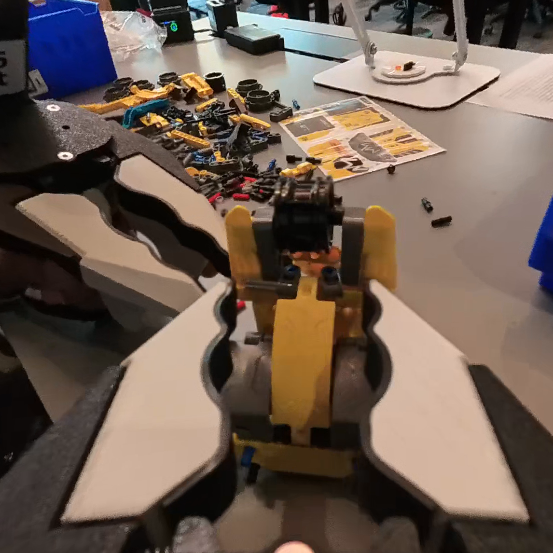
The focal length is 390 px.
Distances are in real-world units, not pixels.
The distance from point <326, 345> to point <402, 352> is 4.8 centimeters.
The distance from the camera to the leaflet at <357, 139> is 45.5 centimeters.
Point <326, 345> appears at a camera distance of 14.0 centimeters.
The distance from the camera to point <387, 280> is 15.0 centimeters.
The camera is separated from point <1, 199> by 18.0 centimeters.
